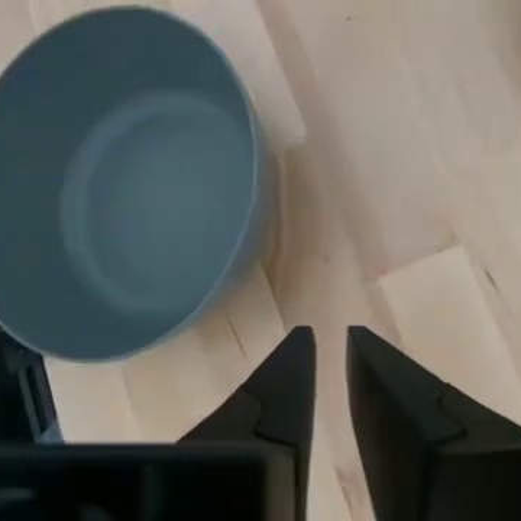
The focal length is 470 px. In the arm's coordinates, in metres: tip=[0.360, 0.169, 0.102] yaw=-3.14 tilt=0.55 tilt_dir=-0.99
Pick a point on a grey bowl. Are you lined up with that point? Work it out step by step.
Grey bowl: pixel (113, 193)
Going straight down, the gripper lands at: (393, 325)
Offset right in the image: about -0.156 m
Offset up in the image: about 0.072 m
Image right, in the arm's axes = (cos(yaw), sin(yaw)) = (cos(-3.14), sin(-3.14)) = (-1.000, -0.002)
Image up, in the arm's axes = (-sin(yaw), cos(yaw)) = (0.002, -1.000)
Move = offset right * image right + offset up * image up = -0.156 * (-1.000, -0.002) + 0.072 * (0.002, -1.000) = (0.156, -0.072) m
Goal = tip + move = (0.360, 0.169) + (0.156, -0.072) = (0.516, 0.097) m
Distance to move = sqrt(0.156^2 + (-0.072)^2) = 0.172 m
Lined up (within 0.02 m)? 0.172 >= 0.02, so no
